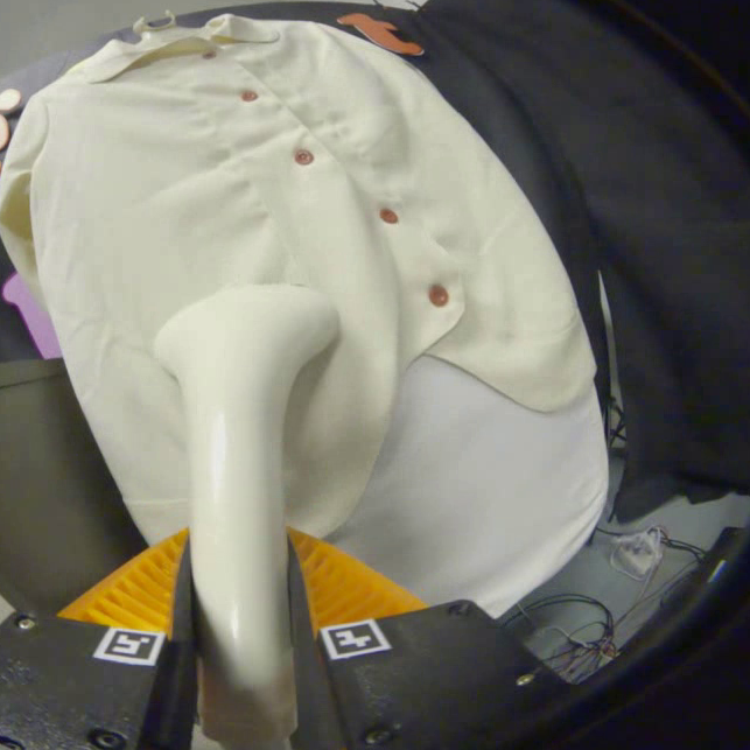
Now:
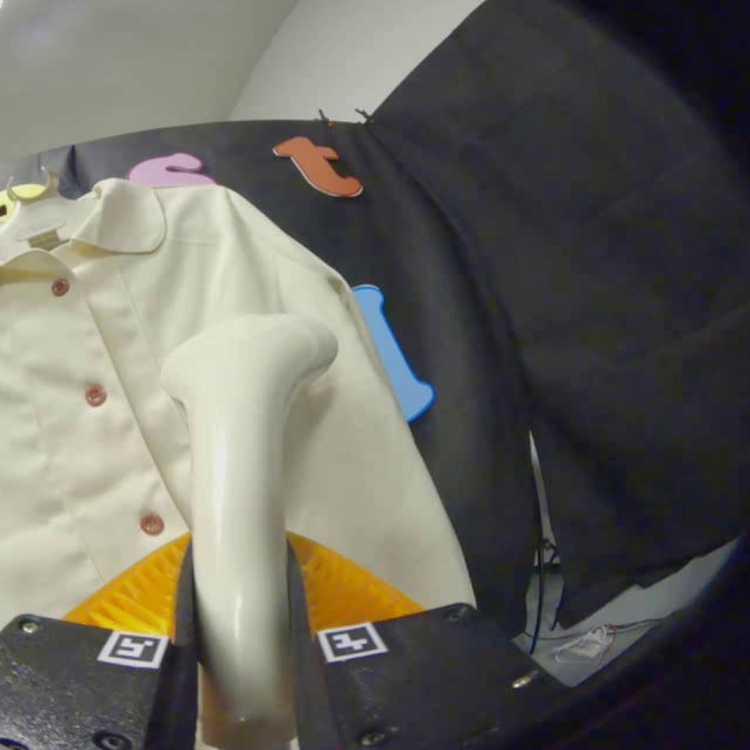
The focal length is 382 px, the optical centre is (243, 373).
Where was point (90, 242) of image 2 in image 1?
[226, 36]
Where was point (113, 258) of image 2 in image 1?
[244, 43]
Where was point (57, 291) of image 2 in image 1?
[208, 57]
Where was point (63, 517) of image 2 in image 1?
[229, 165]
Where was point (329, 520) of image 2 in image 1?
[430, 183]
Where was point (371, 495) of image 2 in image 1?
[457, 172]
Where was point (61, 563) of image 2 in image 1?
[225, 195]
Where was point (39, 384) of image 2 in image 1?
[204, 99]
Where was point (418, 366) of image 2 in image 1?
hidden
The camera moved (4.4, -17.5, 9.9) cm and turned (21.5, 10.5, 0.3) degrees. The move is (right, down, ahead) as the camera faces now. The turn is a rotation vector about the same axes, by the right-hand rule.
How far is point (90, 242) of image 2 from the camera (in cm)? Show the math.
Match in image 1: (226, 36)
Lens distortion: too large to triangulate
Depth ≈ 27.0 cm
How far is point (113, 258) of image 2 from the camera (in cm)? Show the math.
Match in image 1: (244, 43)
Lens distortion: too large to triangulate
Depth ≈ 27.7 cm
